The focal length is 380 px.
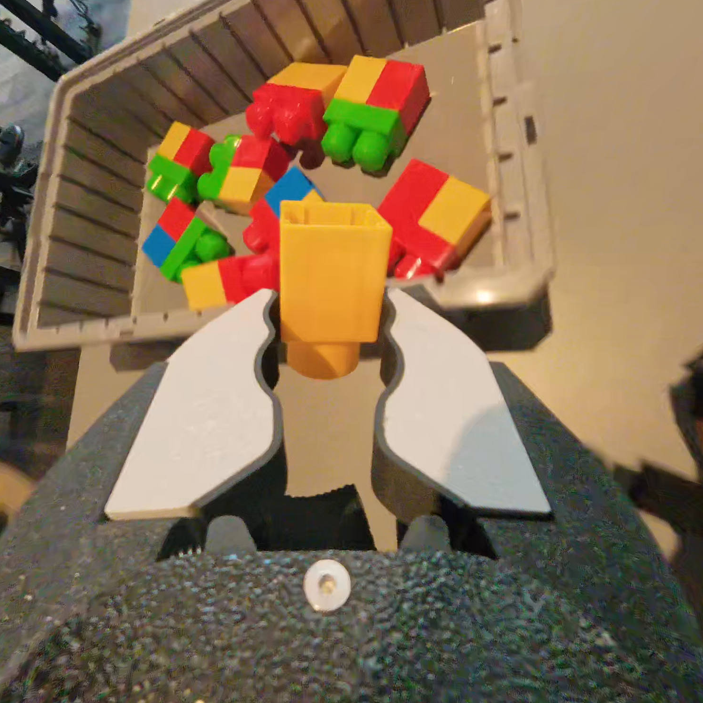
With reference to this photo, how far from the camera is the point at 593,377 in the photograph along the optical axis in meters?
0.245

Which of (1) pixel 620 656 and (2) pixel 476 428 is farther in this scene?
(2) pixel 476 428

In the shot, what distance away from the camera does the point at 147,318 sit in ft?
0.880

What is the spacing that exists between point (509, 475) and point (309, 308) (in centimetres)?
7.3

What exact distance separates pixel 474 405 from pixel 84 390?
1.567 feet

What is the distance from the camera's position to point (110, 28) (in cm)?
185.6

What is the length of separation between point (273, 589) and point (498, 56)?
25.0cm

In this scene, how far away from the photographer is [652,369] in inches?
9.25

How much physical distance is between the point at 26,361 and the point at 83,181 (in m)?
1.899

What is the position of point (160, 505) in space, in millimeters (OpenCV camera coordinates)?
(-32, 26, 64)

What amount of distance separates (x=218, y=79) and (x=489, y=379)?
40.0 cm

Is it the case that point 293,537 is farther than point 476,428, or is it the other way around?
point 476,428

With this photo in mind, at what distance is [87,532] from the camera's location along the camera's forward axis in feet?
0.193

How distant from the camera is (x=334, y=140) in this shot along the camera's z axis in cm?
29.6

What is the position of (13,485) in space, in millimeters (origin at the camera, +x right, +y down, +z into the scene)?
(-178, 70, 196)

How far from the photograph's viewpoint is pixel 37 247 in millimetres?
332

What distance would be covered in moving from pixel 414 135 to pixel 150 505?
1.069 ft

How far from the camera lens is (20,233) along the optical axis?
1.776 metres

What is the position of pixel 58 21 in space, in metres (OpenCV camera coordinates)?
(-1.727, -1.941, 2.030)

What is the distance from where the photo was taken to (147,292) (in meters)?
0.402
